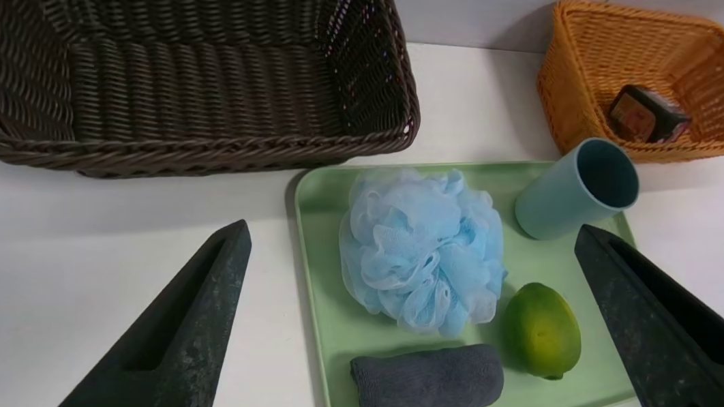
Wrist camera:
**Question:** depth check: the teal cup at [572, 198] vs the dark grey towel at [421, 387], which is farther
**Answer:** teal cup

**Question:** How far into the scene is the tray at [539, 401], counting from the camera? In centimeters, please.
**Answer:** 41

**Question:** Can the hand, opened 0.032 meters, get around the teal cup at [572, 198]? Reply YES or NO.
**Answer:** NO

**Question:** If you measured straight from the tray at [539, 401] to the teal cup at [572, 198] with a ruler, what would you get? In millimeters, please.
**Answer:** 191

